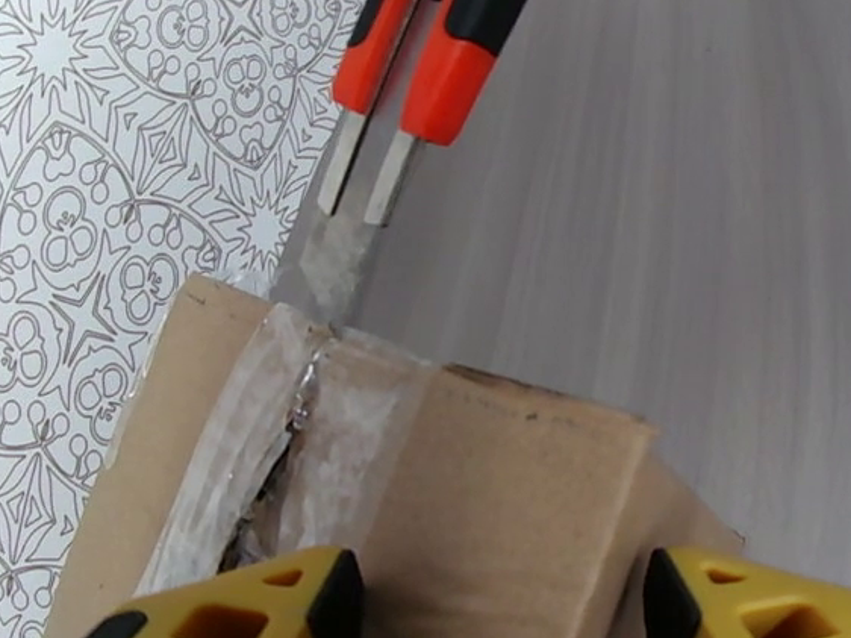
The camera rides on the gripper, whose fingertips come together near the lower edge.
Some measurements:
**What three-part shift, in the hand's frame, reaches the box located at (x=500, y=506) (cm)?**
0.2 cm to the left, 1.4 cm up, 0.5 cm forward

